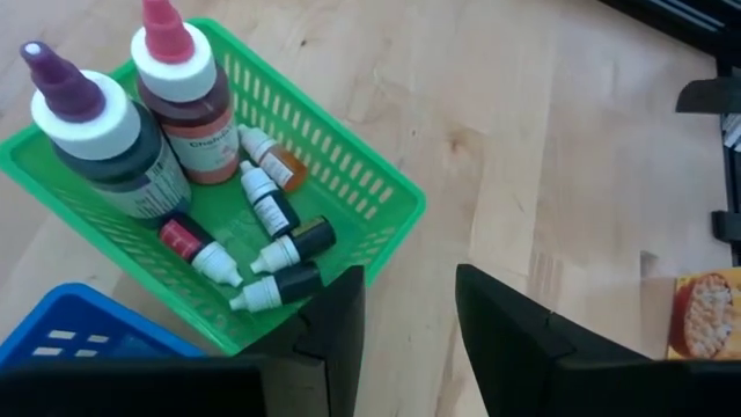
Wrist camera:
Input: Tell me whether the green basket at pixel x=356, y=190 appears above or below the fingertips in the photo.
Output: Above.
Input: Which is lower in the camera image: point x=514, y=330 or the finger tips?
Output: Point x=514, y=330.
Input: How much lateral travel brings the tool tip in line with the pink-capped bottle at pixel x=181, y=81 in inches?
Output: Left 3.1in.
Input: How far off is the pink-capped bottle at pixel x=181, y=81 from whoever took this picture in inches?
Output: Around 5.3in.
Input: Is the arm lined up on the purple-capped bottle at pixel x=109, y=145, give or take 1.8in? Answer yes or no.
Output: No.
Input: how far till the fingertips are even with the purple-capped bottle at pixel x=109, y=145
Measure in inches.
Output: Around 1.1in.
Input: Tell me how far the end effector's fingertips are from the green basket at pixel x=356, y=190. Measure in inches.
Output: Around 4.4in.
